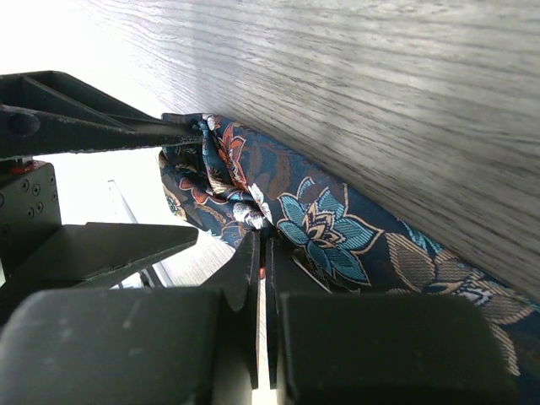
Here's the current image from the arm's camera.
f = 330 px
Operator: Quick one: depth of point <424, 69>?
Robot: 7.4 centimeters
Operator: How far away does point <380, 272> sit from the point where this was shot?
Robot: 9.3 centimeters
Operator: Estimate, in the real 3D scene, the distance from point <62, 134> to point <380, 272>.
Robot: 12.1 centimeters
